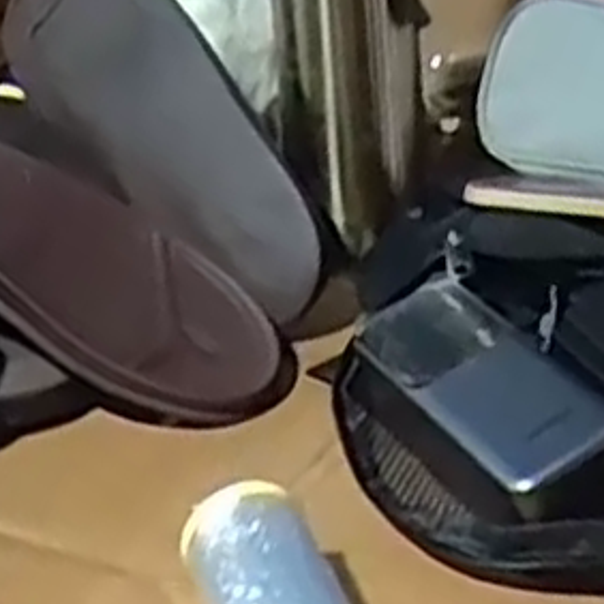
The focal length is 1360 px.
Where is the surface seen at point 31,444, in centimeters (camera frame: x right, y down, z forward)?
(-12.1, 6.3, 61.1)

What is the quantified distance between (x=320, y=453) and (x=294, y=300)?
0.10 m

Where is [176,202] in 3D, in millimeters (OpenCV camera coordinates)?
(-63, -50, 679)

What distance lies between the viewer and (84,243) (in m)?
0.64

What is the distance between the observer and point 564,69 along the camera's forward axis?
73.9 cm

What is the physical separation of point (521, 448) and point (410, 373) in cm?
7.2

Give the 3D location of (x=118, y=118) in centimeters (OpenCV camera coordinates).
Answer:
(-9.7, -9.7, 72.2)

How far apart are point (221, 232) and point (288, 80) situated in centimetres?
10.3

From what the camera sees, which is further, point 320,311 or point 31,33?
point 31,33

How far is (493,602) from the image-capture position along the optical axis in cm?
49.8

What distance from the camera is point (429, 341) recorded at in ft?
1.84

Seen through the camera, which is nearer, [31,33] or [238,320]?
[238,320]

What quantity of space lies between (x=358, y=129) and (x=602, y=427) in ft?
0.92

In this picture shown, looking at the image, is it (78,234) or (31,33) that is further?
(31,33)

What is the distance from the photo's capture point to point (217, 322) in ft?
2.14

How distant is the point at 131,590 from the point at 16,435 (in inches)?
5.37

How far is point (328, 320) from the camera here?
676 millimetres

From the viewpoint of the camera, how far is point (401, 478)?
57.8 cm

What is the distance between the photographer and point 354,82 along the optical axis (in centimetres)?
71.0

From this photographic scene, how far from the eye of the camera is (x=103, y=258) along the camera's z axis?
64.4cm

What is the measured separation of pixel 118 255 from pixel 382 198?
0.545 ft
